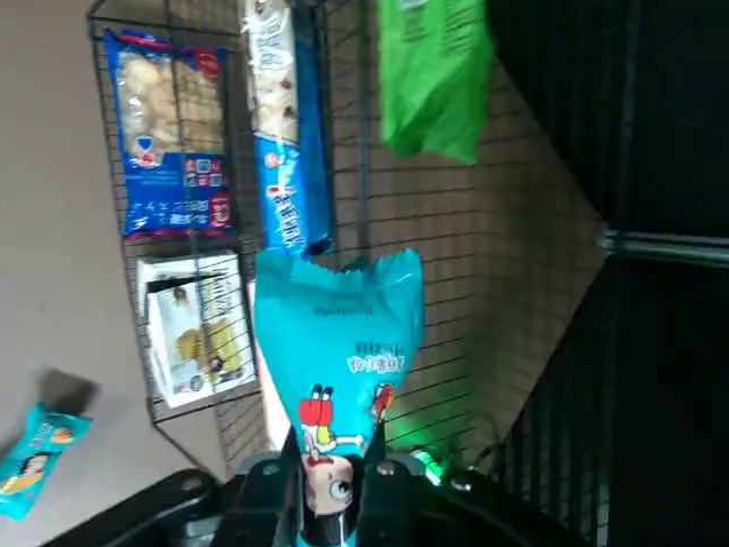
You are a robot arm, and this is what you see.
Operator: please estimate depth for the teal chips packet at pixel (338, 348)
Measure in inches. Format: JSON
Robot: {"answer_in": 4.8}
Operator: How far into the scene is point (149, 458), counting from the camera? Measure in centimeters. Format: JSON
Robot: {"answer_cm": 52.6}
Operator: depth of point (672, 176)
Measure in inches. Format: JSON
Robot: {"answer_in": 27.6}
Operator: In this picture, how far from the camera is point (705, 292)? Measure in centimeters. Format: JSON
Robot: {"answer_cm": 74.6}
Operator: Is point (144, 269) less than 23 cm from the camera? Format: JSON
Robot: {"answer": false}
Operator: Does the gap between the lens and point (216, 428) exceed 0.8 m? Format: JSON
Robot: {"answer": false}
